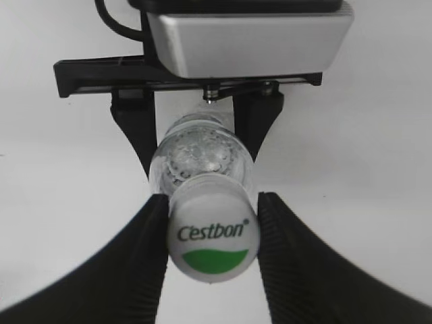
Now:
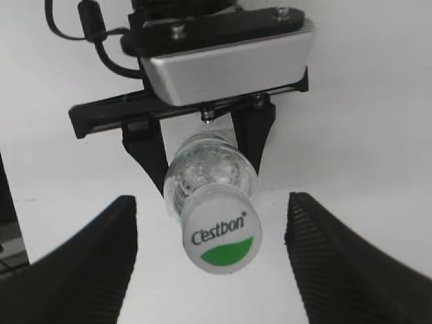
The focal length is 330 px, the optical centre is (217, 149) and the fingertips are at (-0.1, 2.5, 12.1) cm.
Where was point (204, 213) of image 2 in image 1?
[199, 208]
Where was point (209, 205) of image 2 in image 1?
[207, 200]
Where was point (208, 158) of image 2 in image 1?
[202, 141]
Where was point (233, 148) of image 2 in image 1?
[232, 135]
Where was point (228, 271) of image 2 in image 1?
[209, 280]
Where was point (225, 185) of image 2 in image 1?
[225, 177]
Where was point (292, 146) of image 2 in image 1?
[290, 141]
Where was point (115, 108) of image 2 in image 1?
[107, 70]
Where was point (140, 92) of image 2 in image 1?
[138, 57]
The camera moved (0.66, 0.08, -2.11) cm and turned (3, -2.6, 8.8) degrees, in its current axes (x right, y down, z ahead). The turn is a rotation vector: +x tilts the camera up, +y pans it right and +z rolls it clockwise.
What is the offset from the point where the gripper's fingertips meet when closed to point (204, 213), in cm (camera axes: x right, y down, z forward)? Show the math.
Same point in image 1: (199, 208)
Lens distortion: small
Corrected for the turn = (199, 208) rotated by (-3, 2.6, -8.8) degrees = (224, 227)
Parallax in x = 224 - 204 = 20 px
Pixels from centre = 224 - 217 = 7 px
Depth = (focal length * move right - pixels from centre * move ahead) / parallax = (330 * 0.66 - 7 * (-2.11)) / 20 = (217.8 - (-14.77)) / 20 = 232.57 / 20 = 11.6 cm
Right of the camera = (x - centre x) * depth / focal length = (204 - 217) * 11.6 / 330 = -0.5 cm
Down from the camera = (y - centre y) * depth / focal length = (213 - 149) * 11.6 / 330 = 2.2 cm
From the fingertips = (right, down, depth) - fingertips = (-0.5, 2.2, 11.6) - (-0.1, 2.5, 12.1) = (-0.4, -0.3, -0.5) cm
Between the fingers? yes
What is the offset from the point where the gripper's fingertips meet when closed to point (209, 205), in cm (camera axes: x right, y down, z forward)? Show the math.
Same point in image 1: (207, 200)
Lens distortion: small
Corrected for the turn = (207, 200) rotated by (-3, 2.6, -8.8) degrees = (231, 218)
Parallax in x = 231 - 209 = 22 px
Pixels from centre = 231 - 217 = 14 px
Depth = (focal length * move right - pixels from centre * move ahead) / parallax = (330 * 0.66 - 14 * (-2.11)) / 22 = (217.8 - (-29.54)) / 22 = 247.34 / 22 = 11.2 cm
Right of the camera = (x - centre x) * depth / focal length = (209 - 217) * 11.2 / 330 = -0.3 cm
Down from the camera = (y - centre y) * depth / focal length = (205 - 149) * 11.2 / 330 = 1.9 cm
From the fingertips = (right, down, depth) - fingertips = (-0.3, 1.9, 11.2) - (-0.1, 2.5, 12.1) = (-0.2, -0.6, -0.9) cm
Between the fingers? yes
